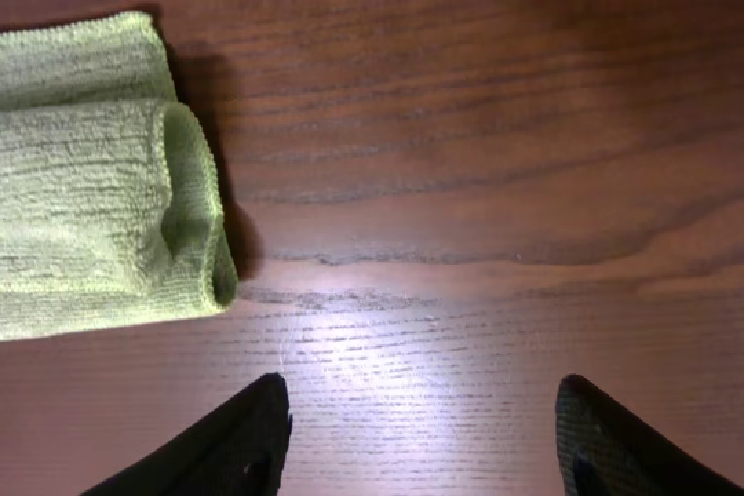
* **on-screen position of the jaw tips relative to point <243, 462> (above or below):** above
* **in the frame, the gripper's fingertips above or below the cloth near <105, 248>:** below
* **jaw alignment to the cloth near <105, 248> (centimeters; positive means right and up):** -10.9, 0.6
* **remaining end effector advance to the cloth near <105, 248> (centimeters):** 6.7
